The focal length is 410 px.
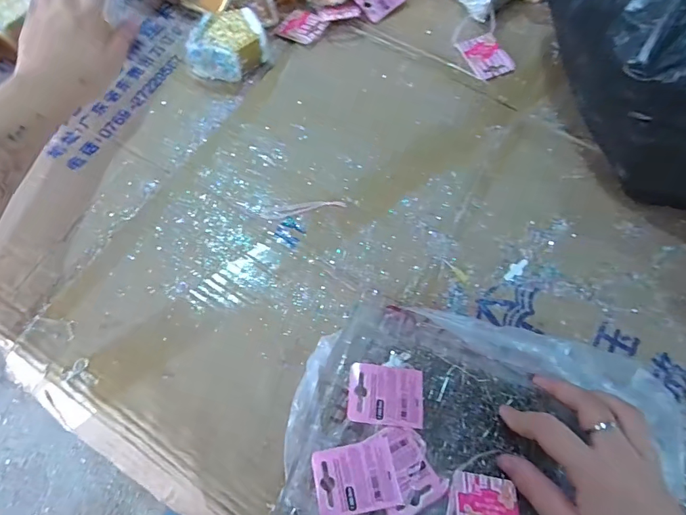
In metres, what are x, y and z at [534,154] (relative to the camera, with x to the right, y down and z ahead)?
(0.200, -0.108, 0.446)

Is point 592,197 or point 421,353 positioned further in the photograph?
point 592,197

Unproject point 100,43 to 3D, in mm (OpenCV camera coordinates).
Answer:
(-244, -216, 405)

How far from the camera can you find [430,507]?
31.4cm

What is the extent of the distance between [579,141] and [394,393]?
1.097 ft

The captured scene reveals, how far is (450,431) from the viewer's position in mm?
334

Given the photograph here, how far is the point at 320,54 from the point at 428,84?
0.131m

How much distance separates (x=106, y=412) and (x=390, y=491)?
23.8 centimetres

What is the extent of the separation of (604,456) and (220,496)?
28.0cm

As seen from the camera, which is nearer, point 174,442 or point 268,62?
point 174,442

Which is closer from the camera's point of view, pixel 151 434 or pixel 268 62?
pixel 151 434

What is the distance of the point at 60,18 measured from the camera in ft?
1.236

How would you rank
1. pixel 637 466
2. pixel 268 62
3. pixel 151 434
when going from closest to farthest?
pixel 637 466 → pixel 151 434 → pixel 268 62

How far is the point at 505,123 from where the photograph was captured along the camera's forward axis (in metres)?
0.460

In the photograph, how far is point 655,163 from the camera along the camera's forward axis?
1.295 ft

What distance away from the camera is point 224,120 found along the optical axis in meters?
0.448

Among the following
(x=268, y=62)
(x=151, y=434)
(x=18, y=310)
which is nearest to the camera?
(x=151, y=434)

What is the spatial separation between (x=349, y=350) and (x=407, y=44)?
367mm

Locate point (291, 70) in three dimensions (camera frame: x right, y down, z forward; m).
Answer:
(-0.059, -0.214, 0.471)

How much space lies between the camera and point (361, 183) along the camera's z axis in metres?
0.427

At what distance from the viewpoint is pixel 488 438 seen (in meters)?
0.330

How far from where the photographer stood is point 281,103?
0.452 metres

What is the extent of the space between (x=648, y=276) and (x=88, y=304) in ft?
1.706
